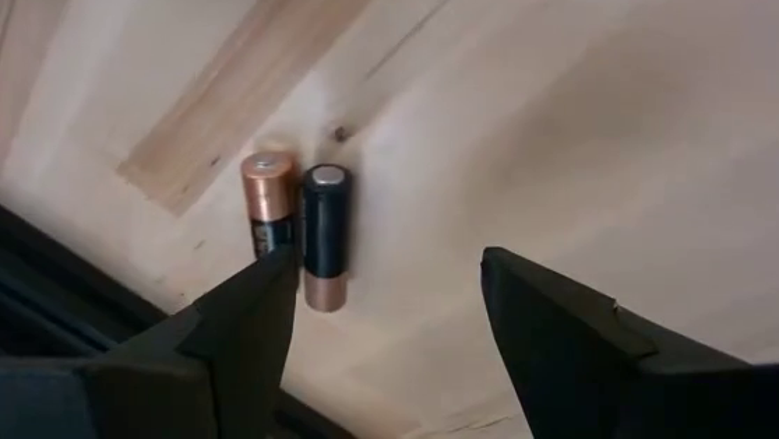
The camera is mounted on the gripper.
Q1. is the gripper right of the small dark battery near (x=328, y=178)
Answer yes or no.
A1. Yes

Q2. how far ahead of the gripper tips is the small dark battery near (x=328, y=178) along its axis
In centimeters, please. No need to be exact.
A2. 2 cm

